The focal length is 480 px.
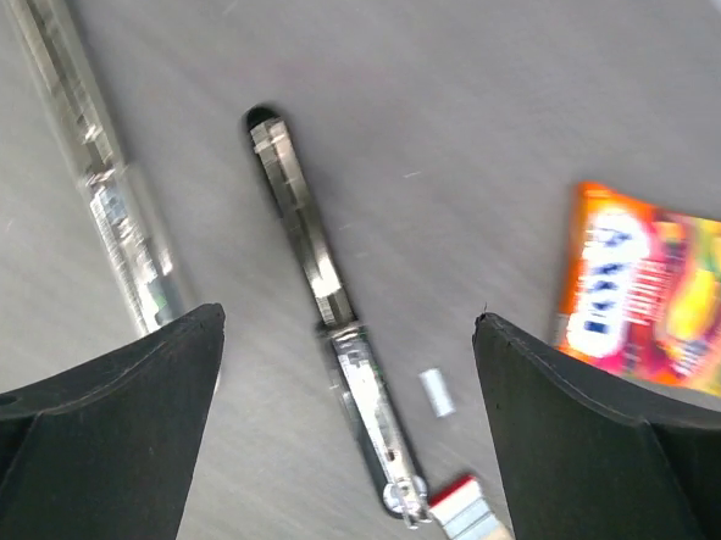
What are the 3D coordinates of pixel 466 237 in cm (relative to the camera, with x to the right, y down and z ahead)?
(7.5, -2.3, 33.9)

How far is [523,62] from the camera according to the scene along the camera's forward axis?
1.117 ft

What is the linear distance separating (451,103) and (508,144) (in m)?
0.051

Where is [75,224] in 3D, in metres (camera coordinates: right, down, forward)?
(-0.173, -0.027, 0.284)

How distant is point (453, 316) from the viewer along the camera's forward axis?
34.1cm

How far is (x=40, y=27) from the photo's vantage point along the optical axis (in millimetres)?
273

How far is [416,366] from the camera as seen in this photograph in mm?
337

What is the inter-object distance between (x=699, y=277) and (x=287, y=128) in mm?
316

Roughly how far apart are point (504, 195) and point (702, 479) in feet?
1.005

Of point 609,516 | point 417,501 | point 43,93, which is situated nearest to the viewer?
point 609,516

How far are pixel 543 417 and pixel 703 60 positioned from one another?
41.2 cm

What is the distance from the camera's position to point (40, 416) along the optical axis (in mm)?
65

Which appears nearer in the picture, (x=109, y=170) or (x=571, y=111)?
(x=109, y=170)

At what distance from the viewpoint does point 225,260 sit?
1.000ft

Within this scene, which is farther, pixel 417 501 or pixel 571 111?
pixel 571 111

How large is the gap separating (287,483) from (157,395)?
9.89 inches

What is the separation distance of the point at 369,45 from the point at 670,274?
269 millimetres

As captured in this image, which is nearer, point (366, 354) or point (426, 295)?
point (366, 354)

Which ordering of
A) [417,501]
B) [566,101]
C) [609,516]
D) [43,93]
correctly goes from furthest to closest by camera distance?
1. [566,101]
2. [417,501]
3. [43,93]
4. [609,516]

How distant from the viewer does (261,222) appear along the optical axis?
308mm

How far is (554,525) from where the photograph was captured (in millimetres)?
91

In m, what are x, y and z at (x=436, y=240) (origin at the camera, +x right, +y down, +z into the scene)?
(0.053, -0.020, 0.334)

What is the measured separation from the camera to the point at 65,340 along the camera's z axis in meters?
0.288
